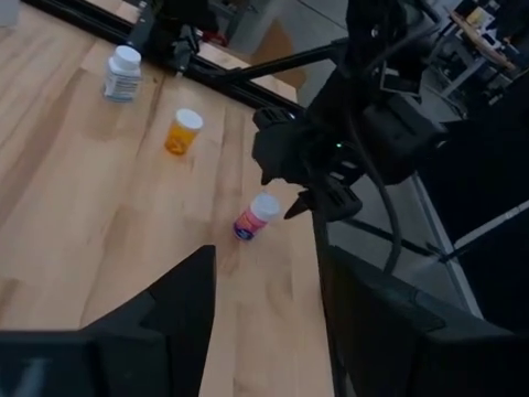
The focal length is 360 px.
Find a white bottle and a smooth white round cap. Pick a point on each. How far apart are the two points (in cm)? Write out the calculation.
White bottle: at (123, 77), depth ≈ 57.1 cm
Smooth white round cap: at (187, 117), depth ≈ 56.5 cm
Gap across the image ≈ 12.3 cm
Depth gap = 57.1 - 56.5 = 0.6 cm
Total distance = sqrt(gap across the image^2 + depth gap^2) = sqrt(12.3^2 + 0.6^2) = 12.3 cm
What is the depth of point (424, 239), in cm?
264.3
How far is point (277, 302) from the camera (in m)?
0.518
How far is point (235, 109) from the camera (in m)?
0.769
